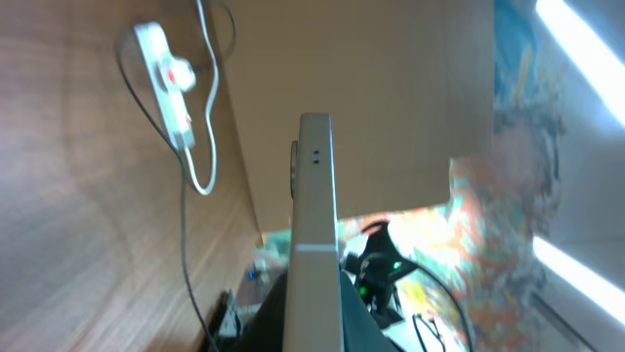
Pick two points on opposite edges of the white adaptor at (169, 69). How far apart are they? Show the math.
Physical size ≈ 20.8 cm
Edges: (155, 22), (193, 145)
Size in the image = √((193 - 155)² + (145 - 22)²) = 129 px
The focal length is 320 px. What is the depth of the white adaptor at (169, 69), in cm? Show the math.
Distance from the camera = focal length × physical size / size in the image = 320 × 20.8 / 129 = 51.6 cm
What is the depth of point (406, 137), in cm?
97.0
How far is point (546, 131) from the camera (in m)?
2.50
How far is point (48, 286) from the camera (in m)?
0.29
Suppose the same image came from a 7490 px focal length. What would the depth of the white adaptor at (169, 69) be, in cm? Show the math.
Distance from the camera = focal length × physical size / size in the image = 7490 × 20.8 / 129 = 1207.7 cm
